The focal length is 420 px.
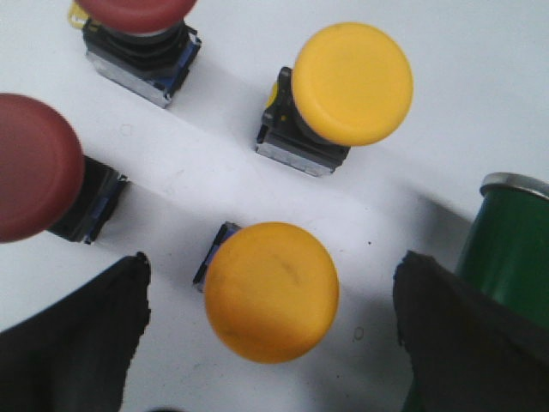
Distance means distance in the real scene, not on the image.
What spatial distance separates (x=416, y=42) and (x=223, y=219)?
0.451 ft

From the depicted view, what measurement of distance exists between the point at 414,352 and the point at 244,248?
0.051 metres

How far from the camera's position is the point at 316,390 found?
0.192 m

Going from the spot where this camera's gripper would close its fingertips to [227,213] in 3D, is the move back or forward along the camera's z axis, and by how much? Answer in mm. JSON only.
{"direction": "forward", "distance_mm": 77}

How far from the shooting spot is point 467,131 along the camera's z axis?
0.224 m

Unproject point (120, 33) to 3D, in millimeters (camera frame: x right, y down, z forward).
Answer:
(-49, -49, 135)

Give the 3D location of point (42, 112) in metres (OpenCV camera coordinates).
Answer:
(-0.061, -0.020, 0.112)

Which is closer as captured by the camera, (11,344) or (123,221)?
(11,344)

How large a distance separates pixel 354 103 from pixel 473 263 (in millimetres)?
70

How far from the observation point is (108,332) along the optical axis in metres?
0.088

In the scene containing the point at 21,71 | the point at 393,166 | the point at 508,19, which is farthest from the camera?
the point at 508,19

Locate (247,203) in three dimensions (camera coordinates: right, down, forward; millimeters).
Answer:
(-13, 7, 196)

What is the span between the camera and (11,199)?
0.354ft

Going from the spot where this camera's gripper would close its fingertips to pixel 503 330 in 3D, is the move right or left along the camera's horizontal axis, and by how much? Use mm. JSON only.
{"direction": "right", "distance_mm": 41}

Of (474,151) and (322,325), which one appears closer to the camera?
(322,325)

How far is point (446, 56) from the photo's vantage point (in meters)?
0.227

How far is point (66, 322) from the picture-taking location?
3.00 inches

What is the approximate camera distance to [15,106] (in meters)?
0.110

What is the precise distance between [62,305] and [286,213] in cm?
12.6

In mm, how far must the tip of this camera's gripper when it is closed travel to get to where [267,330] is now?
6

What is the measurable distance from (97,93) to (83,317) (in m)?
0.135

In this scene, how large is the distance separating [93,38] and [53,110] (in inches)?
2.08

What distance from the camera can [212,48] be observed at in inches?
7.95

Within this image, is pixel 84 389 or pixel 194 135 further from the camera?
pixel 194 135

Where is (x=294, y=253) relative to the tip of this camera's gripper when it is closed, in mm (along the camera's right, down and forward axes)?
(6, -14, 5)

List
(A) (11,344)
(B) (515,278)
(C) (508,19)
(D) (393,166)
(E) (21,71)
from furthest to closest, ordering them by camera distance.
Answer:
(C) (508,19) > (D) (393,166) > (E) (21,71) > (B) (515,278) > (A) (11,344)

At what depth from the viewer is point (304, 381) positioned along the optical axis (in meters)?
0.192
